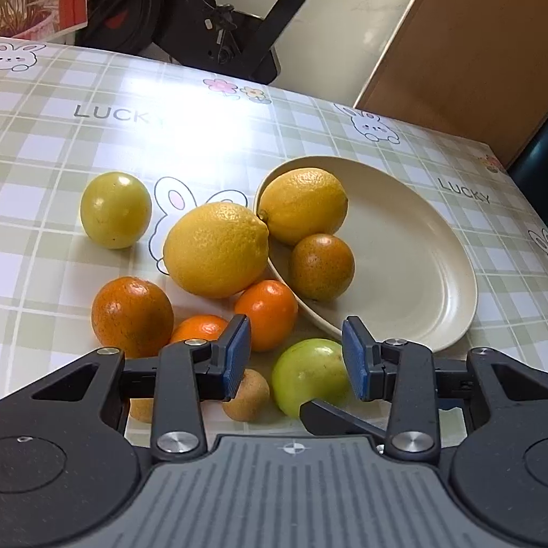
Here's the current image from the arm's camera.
A person stands across from the camera looking straight at it. To that person, is the yellow-green round fruit near (114, 200) on the left or right side of the lemon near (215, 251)?
right

In a pixel editor, which arrow, left or right, would you hold to drag a marker placed on the lemon over to the yellow-green round fruit near (114, 200)?
left

